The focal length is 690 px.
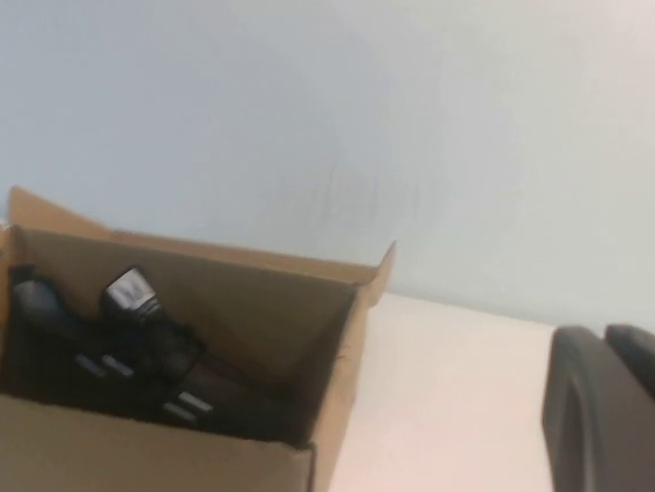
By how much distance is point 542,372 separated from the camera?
70.3 centimetres

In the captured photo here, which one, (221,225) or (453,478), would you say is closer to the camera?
(453,478)

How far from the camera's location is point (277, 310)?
59.1 cm

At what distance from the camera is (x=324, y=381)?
0.59m

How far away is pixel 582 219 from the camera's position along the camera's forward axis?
761 mm

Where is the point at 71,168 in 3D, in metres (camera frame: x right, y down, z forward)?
(-0.324, -0.098, 0.886)

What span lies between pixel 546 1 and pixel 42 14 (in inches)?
22.04

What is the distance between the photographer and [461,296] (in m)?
0.83

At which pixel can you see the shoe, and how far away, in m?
(120,365), 0.536 m

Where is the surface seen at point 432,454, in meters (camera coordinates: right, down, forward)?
(0.086, 0.171, 0.572)

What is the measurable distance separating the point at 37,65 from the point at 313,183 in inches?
14.16

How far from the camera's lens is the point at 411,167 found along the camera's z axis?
784mm

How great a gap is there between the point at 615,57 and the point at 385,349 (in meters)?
0.37

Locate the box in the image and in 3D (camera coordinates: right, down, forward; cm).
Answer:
(108, 468), at (-12.6, 12.8, 40.5)

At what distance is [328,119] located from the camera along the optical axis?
78.5 cm

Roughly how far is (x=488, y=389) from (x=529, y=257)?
0.632 ft

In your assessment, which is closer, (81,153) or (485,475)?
(485,475)

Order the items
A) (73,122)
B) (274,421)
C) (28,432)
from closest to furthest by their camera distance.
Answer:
(28,432), (274,421), (73,122)

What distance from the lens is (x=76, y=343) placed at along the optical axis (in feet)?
1.78
